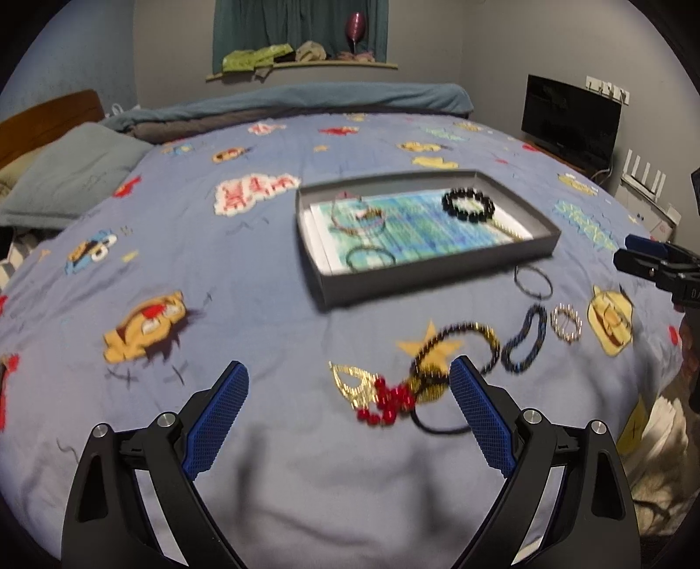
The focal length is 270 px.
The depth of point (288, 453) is 139 mm.
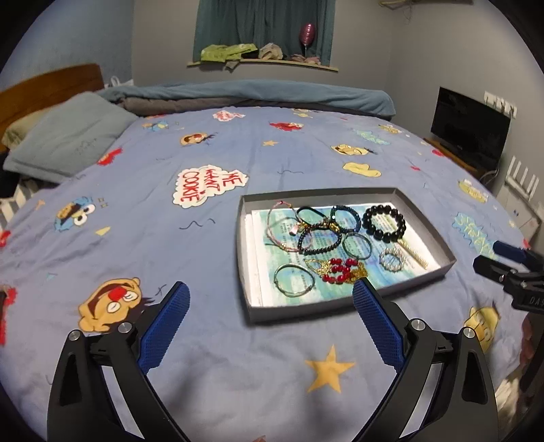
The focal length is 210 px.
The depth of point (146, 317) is 71 mm.
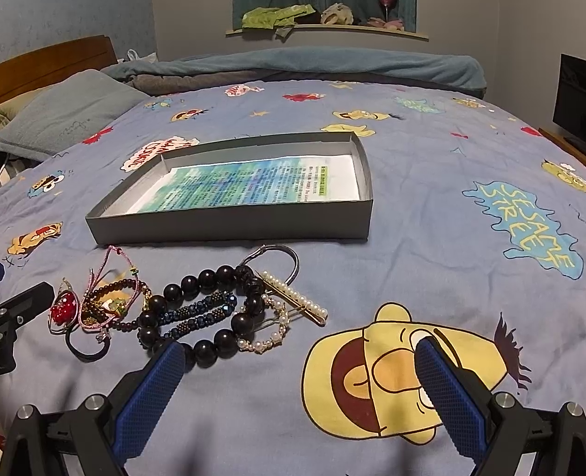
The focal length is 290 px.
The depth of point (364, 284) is 189 mm.
